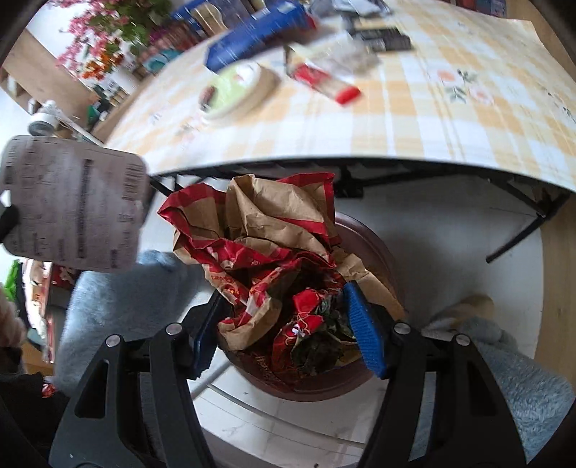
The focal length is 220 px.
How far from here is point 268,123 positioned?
172 mm

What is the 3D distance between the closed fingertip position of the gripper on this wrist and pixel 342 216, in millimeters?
182

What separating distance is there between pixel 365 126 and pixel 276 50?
0.185 metres

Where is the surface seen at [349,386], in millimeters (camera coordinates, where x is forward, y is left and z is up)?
(204, -70, -180)

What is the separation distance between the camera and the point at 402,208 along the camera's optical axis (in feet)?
1.928

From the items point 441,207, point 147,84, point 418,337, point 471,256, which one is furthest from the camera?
point 147,84

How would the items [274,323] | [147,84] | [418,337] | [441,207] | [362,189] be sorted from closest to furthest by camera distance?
[418,337]
[274,323]
[362,189]
[441,207]
[147,84]

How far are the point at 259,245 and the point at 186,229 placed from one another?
0.114ft

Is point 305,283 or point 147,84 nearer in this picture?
point 305,283

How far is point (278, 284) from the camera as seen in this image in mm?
96

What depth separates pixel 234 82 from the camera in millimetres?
184

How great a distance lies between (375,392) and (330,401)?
0.126 m

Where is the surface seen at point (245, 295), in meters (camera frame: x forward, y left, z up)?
(0.093, 0.018, -0.028)

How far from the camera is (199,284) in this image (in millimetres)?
587

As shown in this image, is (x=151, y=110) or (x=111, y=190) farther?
(x=151, y=110)

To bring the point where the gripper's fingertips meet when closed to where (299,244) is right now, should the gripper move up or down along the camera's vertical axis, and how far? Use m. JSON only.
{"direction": "up", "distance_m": 0.030}

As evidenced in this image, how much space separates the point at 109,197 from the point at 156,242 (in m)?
0.937

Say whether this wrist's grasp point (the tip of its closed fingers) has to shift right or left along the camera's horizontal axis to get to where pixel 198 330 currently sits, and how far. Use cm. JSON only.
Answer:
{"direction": "left", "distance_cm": 3.5}

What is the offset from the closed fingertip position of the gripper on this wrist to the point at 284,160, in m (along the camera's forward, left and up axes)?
(0.024, 0.004, 0.087)

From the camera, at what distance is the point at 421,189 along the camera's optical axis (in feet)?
1.914

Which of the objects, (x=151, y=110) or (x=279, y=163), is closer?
(x=279, y=163)

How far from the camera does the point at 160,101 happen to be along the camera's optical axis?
339mm

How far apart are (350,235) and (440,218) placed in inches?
16.91

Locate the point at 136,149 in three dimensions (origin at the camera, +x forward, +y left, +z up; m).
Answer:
(0.280, 0.246, 0.132)

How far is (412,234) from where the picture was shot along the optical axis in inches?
21.69

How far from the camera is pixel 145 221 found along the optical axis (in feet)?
3.397

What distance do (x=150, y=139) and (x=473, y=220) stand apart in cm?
79.4
